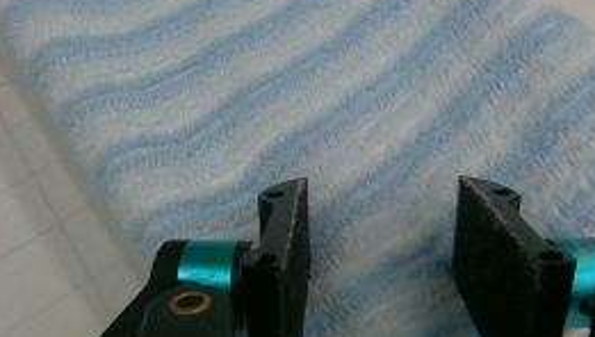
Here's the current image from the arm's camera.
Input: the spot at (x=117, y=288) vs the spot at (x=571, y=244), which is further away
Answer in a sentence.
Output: The spot at (x=117, y=288) is deeper.
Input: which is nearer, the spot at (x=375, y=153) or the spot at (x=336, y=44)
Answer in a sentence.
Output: The spot at (x=375, y=153) is in front.
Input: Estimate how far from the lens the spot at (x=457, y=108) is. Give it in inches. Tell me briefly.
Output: Roughly 5.5 inches from the viewpoint.
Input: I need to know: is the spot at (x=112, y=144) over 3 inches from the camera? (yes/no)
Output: Yes
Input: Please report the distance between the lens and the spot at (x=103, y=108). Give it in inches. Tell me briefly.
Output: Estimated at 5.7 inches.
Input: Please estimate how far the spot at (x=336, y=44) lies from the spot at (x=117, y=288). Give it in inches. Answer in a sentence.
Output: I get 3.8 inches.
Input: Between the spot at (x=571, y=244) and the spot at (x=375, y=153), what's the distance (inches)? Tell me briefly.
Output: 2.6 inches
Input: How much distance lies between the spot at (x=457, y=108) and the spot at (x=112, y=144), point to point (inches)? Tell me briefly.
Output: Straight line: 3.8 inches.
